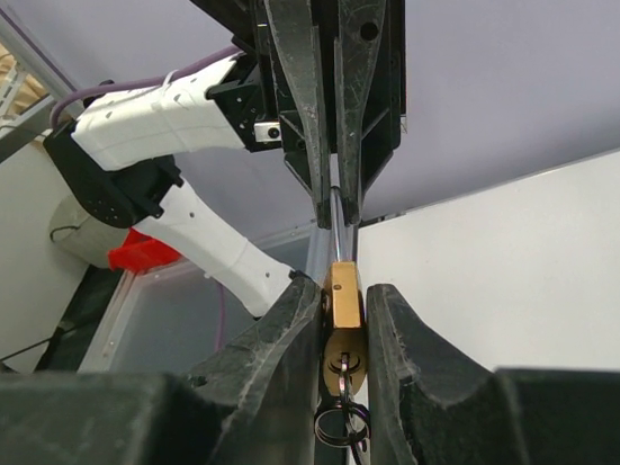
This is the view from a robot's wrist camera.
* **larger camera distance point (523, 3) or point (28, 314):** Point (28, 314)
